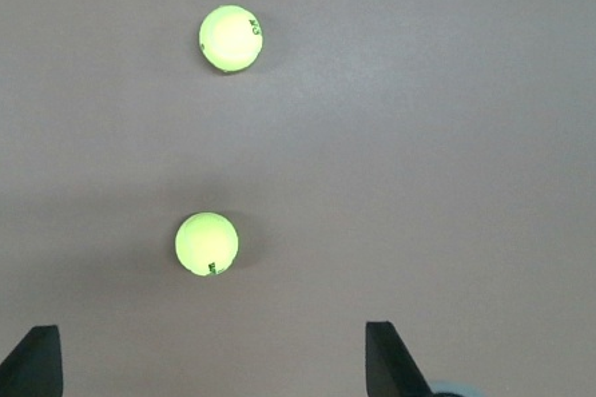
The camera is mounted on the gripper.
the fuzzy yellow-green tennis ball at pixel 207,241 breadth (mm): 66
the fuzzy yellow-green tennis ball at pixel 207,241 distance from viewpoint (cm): 54.3
